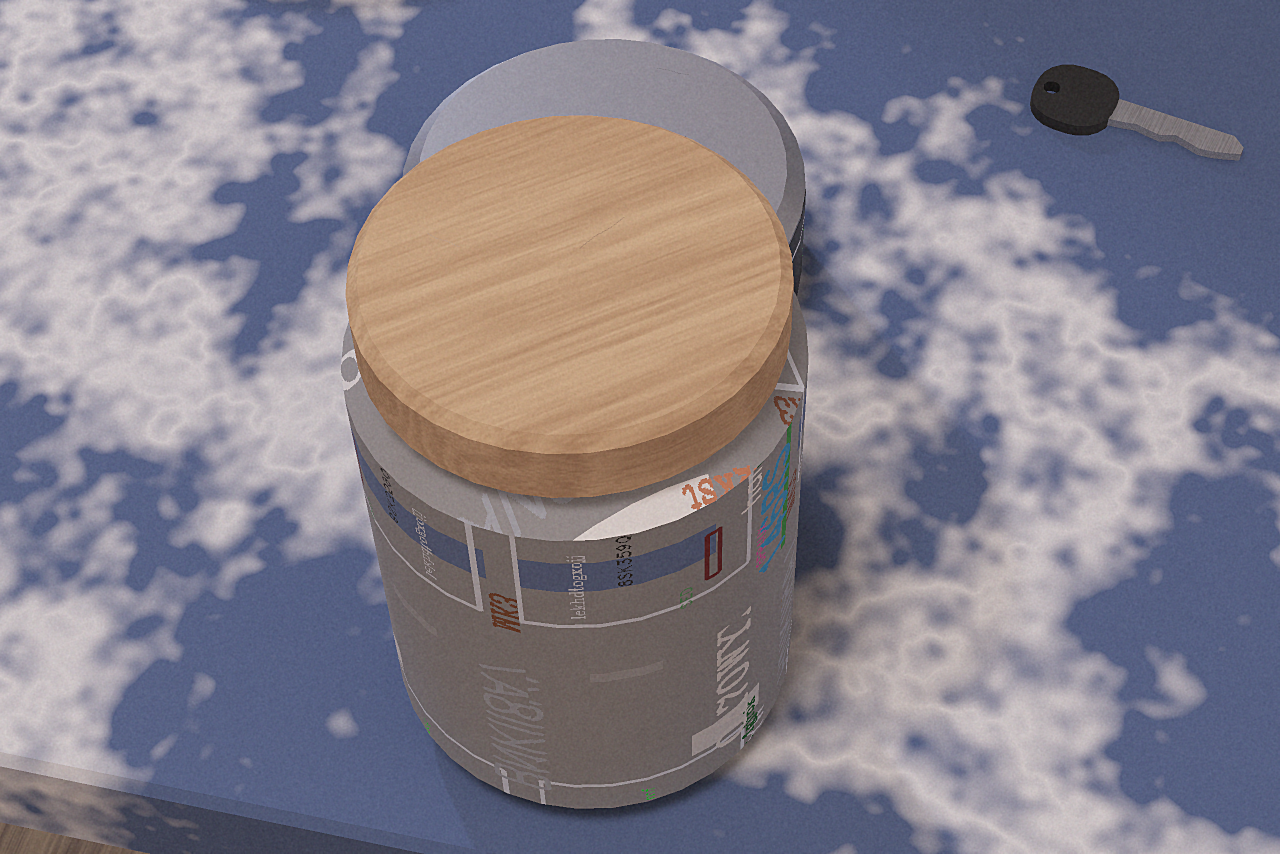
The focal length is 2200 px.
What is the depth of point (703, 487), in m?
0.335
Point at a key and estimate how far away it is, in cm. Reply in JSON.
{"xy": [1102, 107], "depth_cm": 51.1}
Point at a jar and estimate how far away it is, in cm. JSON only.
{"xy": [581, 452], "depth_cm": 31.9}
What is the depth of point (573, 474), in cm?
32.4
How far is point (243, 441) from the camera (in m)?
0.461
